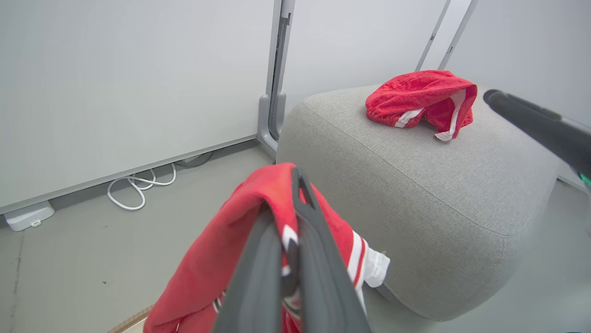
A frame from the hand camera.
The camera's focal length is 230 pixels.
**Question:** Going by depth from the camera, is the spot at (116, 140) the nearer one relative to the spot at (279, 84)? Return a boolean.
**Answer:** true

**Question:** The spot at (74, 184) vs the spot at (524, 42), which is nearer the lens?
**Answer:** the spot at (74, 184)

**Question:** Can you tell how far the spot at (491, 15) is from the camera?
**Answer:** 1.085 meters

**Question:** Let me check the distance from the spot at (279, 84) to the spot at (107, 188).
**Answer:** 0.658 meters

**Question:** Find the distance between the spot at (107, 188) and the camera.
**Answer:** 0.681 meters

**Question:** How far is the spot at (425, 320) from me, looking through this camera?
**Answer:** 0.518 meters

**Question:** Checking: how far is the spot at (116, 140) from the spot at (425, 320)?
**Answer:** 0.901 meters

